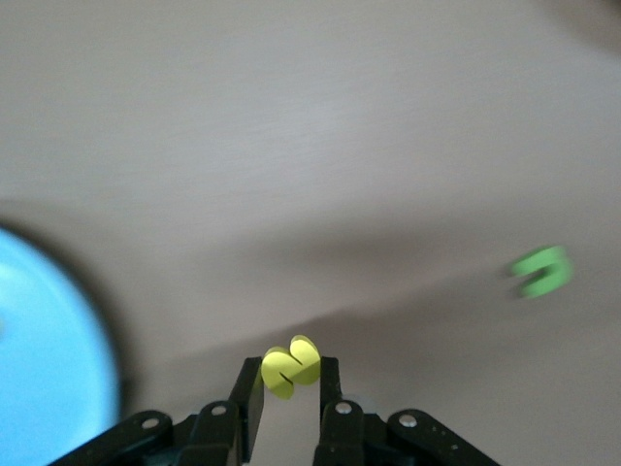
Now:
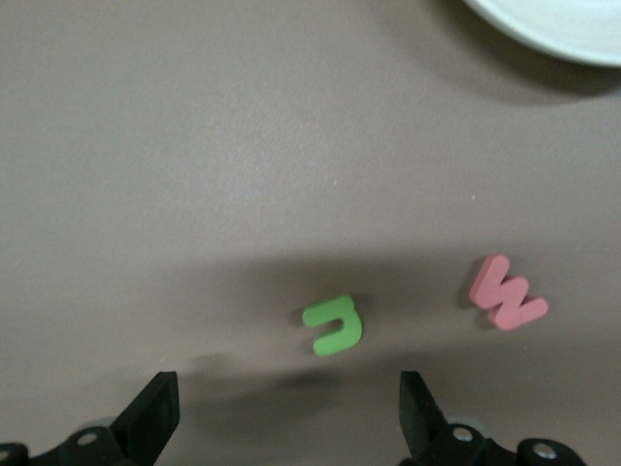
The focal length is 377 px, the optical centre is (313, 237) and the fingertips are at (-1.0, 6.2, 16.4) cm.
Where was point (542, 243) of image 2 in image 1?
out of view
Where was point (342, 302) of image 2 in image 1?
[549, 252]
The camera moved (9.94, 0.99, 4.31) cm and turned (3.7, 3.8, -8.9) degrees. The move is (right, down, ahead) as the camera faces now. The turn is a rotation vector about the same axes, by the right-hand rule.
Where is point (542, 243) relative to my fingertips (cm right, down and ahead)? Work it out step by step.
Match in image 1: out of view, so can't triangulate
Depth ≈ 17.6 cm
Right of the camera = (x - centre x) · depth / focal length = (542 - 313) · 17.6 / 377 = 10.7 cm
Down from the camera = (y - centre y) · depth / focal length = (243 - 237) · 17.6 / 377 = 0.3 cm
Offset = (right, down, depth) - fingertips = (10.7, 0.3, 17.6) - (-1.0, 6.2, 16.4) = (11.7, -5.9, 1.2) cm
Would closing now pinch that exact spot? no
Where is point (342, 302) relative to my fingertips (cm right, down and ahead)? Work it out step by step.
Match in image 1: (549, 252)
Lens distortion: small
With the camera's turn undone = (549, 252) rotated by (-3.7, -3.8, 8.9) degrees = (510, 309)
Disparity in x = 510 - 342 = 168 px
Pixels from centre = 510 - 313 = 197 px
Depth = (focal length · move right - pixels from centre · move ahead) / disparity = (377 · 9.94 - 197 · 4.31) / 168 = (3747.38 - 849.07) / 168 = 2898.31 / 168 = 17.3 cm
Right of the camera = (x - centre x) · depth / focal length = (342 - 313) · 17.3 / 377 = 1.3 cm
Down from the camera = (y - centre y) · depth / focal length = (302 - 237) · 17.3 / 377 = 3.0 cm
Offset = (right, down, depth) - fingertips = (1.3, 3.0, 17.3) - (-1.0, 6.2, 16.4) = (2.3, -3.2, 0.9) cm
Would closing now pinch that exact spot? no
